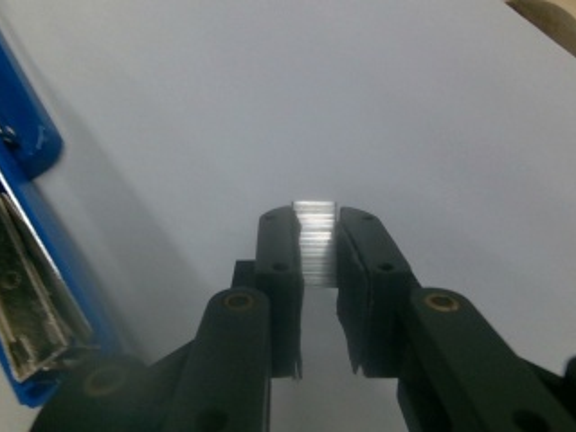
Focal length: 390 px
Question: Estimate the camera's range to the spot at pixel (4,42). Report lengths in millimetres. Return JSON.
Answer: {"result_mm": 162}

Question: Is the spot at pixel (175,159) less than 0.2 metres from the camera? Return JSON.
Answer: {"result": true}

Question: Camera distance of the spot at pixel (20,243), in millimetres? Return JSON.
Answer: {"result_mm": 106}

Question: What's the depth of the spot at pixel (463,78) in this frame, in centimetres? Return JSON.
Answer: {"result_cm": 16.1}

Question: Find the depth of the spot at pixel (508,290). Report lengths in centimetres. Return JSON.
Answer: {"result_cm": 13.6}

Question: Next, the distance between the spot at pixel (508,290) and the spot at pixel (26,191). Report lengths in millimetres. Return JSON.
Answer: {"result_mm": 161}

